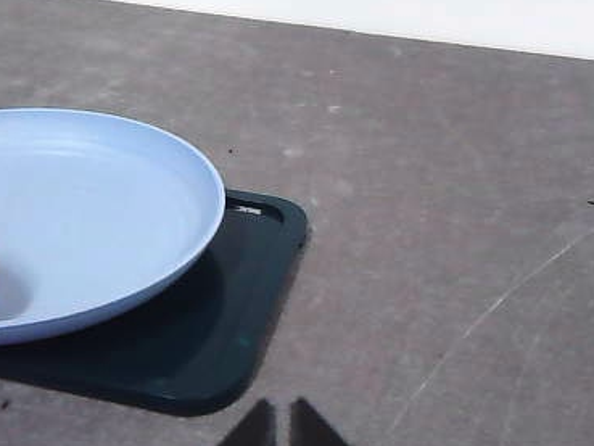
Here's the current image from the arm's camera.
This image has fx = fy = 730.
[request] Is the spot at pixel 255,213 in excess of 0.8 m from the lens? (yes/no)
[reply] no
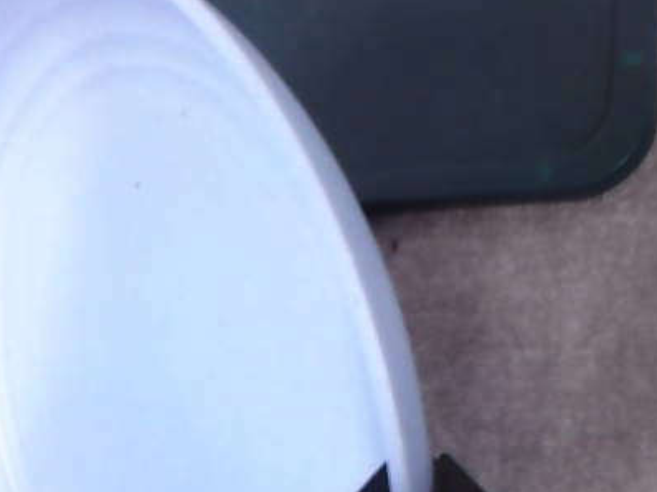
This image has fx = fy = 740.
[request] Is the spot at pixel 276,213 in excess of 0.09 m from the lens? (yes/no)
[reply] yes
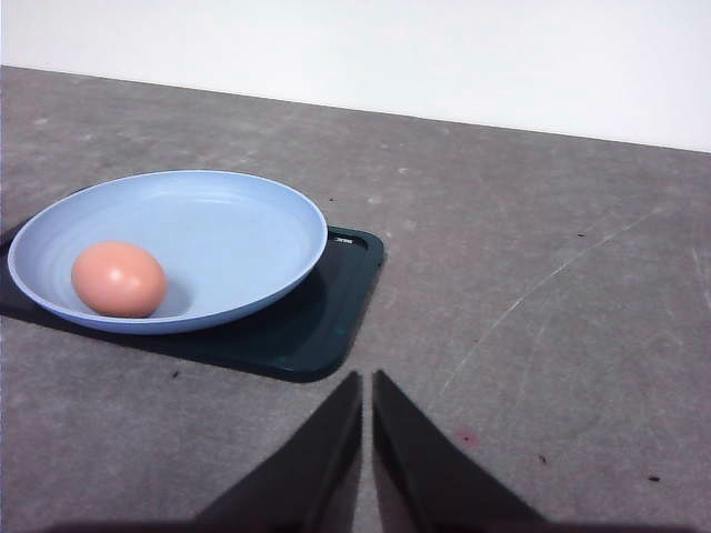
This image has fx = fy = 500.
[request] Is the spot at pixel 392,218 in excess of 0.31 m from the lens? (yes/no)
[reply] yes
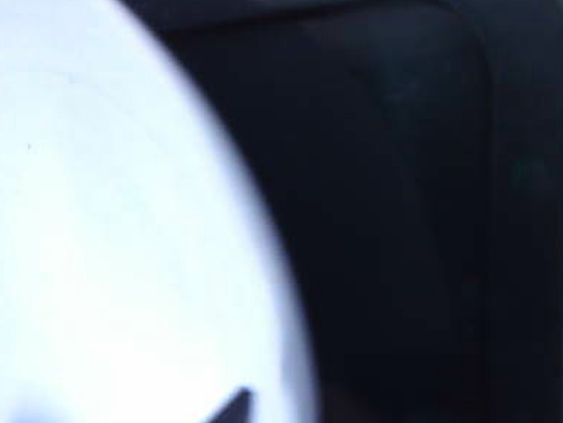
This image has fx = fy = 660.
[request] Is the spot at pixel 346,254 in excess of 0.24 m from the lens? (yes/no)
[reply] no
